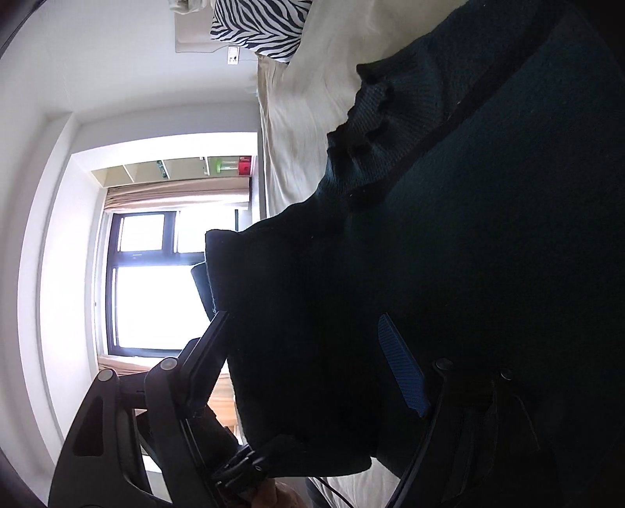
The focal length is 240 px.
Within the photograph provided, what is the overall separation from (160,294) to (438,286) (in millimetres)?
2916

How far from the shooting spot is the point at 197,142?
1.941m

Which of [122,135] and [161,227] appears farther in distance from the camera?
[161,227]

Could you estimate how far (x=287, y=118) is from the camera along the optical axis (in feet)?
1.649

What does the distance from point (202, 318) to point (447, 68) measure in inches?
111.08

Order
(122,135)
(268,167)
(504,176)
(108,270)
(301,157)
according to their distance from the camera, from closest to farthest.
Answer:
(504,176) < (301,157) < (268,167) < (122,135) < (108,270)

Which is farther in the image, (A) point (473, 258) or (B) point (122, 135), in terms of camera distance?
(B) point (122, 135)

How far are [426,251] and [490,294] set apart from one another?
4.5cm

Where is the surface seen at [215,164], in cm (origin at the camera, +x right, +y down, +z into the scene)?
(-100.7, -98.3, 245.2)

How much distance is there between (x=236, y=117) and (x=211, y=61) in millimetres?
636

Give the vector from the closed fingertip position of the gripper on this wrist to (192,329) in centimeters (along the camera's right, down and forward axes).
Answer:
(-126.6, 83.5, 226.9)

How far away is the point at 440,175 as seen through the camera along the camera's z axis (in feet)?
0.370

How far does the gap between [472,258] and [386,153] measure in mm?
88

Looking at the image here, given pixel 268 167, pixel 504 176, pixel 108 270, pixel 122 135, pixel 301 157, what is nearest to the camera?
pixel 504 176

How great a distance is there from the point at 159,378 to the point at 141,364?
2610 mm

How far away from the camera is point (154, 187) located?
2.410 metres

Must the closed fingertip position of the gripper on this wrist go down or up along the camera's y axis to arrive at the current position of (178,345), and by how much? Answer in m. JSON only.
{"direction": "down", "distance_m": 1.012}

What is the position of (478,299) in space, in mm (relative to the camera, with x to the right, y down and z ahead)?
(83, 23, 92)

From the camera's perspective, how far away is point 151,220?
8.575 ft

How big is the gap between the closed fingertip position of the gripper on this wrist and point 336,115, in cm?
23.9

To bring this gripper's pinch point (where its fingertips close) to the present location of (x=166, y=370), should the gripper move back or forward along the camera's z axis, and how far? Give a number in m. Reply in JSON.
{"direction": "back", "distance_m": 0.060}

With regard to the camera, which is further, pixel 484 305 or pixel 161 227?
pixel 161 227

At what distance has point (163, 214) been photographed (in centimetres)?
267.0

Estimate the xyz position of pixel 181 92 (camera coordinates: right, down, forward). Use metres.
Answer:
(-1.182, -1.528, 1.702)

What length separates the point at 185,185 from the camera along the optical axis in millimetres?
2500

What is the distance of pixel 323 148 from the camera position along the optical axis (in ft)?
0.987

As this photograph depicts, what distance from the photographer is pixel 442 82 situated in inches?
3.88
